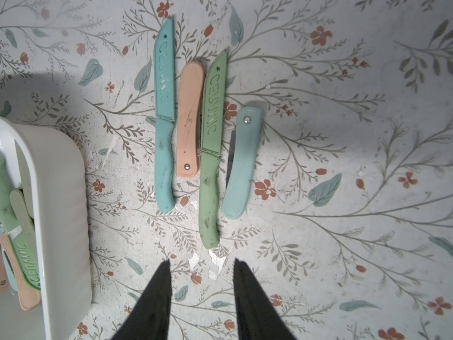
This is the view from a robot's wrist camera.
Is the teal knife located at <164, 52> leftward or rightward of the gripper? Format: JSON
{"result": "left"}
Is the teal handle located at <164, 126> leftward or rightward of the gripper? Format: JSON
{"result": "left"}
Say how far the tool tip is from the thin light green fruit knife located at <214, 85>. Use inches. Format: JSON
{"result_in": 5.7}
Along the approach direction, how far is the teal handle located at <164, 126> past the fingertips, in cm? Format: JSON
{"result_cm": 12.5}
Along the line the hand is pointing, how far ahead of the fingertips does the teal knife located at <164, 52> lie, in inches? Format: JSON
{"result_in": 5.8}
